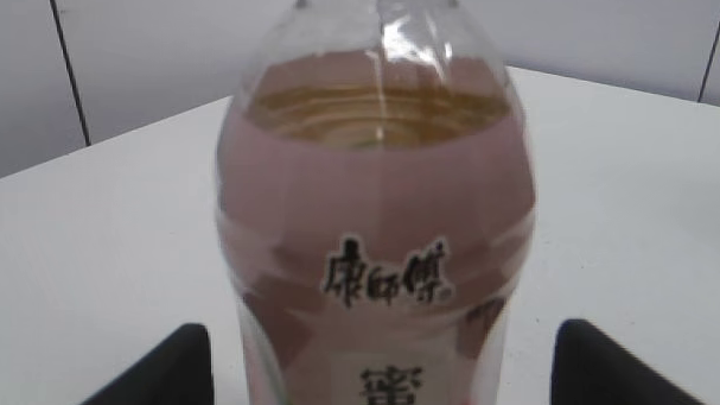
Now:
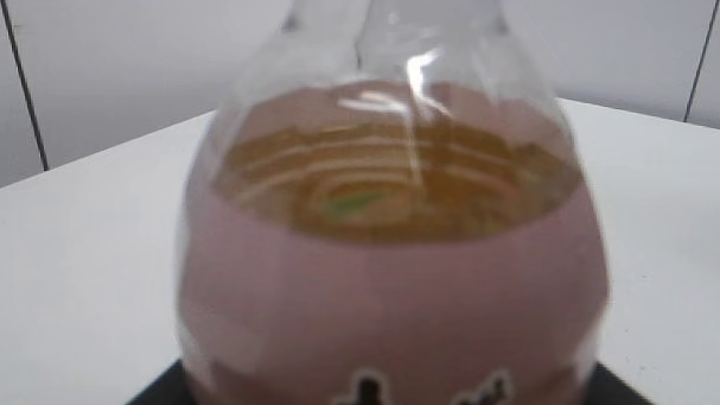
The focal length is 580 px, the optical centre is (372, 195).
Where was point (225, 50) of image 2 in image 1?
[253, 35]
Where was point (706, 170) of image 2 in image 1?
[713, 148]
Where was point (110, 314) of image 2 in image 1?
[152, 267]
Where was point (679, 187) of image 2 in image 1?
[683, 163]
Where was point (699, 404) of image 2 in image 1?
[680, 352]
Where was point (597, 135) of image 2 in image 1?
[608, 115]
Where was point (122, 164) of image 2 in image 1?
[159, 139]
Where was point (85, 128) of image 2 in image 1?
[124, 108]
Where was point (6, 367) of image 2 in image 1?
[63, 309]
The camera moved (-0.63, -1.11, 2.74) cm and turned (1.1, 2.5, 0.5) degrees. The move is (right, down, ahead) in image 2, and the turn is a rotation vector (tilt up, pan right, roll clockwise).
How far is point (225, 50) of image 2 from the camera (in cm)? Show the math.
Same point in image 1: (253, 35)
Lens distortion: small
Without the rotation = (253, 35) rotated by (-1.1, -2.5, -0.5) degrees = (226, 47)
Disparity in y = 47 - 50 = -3 px, too small to triangulate
Depth by eye ≈ 55.6 cm
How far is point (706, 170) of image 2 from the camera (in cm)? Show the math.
Same point in image 1: (713, 148)
Lens distortion: small
Without the rotation = (713, 148) rotated by (-1.1, -2.5, -0.5) degrees = (679, 157)
Disparity in x = 679 - 706 = -27 px
Pixels from centre = 679 - 372 = 307 px
Depth = (focal length × move right - pixels from centre × move ahead) / disparity = (580 × (-0.63) - 307 × 2.74) / (-27) = (-365.4 - 841.18) / (-27) = -1206.58 / (-27) = 44.7 cm
